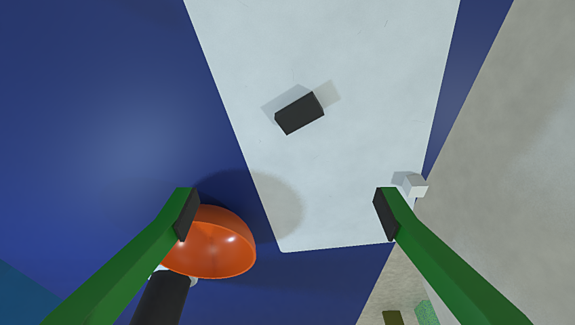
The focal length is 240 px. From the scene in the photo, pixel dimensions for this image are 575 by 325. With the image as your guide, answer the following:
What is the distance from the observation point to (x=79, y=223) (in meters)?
0.354

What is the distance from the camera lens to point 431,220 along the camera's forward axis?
869 mm

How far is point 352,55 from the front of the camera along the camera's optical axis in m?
0.203

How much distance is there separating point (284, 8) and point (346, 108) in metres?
0.104

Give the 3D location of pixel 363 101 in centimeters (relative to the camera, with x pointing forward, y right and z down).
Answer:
(23.0, 7.4, -5.9)

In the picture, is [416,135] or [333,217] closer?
[416,135]

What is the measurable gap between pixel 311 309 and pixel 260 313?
129 mm

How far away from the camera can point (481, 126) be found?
63.6 centimetres

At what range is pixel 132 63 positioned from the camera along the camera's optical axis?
20.8 cm

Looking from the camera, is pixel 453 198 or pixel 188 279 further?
pixel 453 198

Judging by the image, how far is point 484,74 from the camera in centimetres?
62.5

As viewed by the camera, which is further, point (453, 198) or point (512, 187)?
point (453, 198)

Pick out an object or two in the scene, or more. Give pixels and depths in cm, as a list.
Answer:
- bowl [213, 246]: 36.8 cm
- block [299, 113]: 22.3 cm

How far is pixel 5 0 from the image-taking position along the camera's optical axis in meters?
0.179

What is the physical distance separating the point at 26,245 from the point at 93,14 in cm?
43.4

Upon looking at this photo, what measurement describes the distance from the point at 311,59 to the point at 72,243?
47.4 cm

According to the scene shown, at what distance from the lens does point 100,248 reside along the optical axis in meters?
0.398

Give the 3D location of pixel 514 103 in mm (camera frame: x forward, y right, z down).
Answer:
(542, 524, -137)
